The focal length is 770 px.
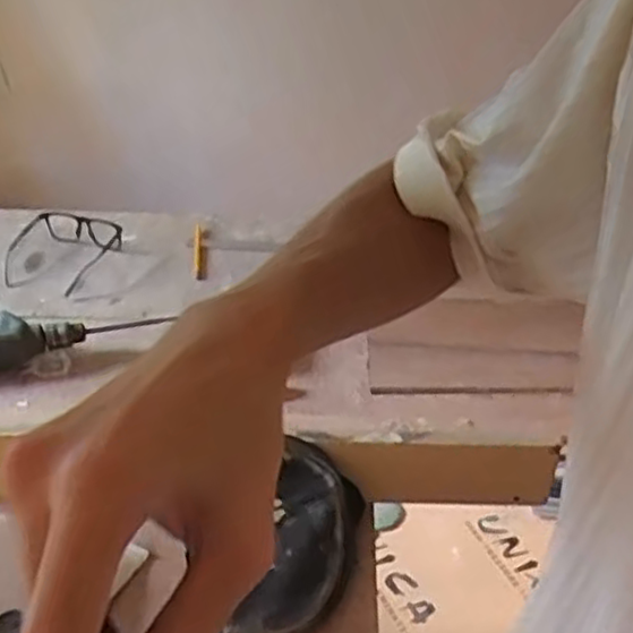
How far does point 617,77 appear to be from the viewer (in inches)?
11.99

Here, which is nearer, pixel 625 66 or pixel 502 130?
pixel 625 66

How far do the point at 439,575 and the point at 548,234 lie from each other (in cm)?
128.8

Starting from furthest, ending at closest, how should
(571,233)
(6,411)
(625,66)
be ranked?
(6,411) > (571,233) > (625,66)

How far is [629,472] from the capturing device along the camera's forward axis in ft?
0.988

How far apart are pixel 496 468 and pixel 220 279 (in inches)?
19.34

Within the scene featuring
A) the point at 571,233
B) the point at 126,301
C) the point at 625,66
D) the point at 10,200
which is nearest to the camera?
the point at 625,66

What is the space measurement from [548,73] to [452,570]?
134.6 centimetres

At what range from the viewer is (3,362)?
2.937 feet

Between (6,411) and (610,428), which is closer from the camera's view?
(610,428)

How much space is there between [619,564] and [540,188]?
16.1cm

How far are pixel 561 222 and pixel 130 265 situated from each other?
2.731 feet

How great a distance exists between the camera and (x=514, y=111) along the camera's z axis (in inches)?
13.75

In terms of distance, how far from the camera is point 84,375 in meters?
0.911

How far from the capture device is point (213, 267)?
3.553ft

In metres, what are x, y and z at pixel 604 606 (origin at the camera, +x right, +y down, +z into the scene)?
(0.120, 0.121, 0.322)

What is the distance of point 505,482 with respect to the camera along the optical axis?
0.749 m

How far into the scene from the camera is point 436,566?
5.025ft

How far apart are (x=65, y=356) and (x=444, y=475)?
0.460 m

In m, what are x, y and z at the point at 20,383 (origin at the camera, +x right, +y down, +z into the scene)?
(-0.335, 0.076, 0.890)

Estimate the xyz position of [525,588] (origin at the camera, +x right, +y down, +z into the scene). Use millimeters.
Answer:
(406, 527, 1497)

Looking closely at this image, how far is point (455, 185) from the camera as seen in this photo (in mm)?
395
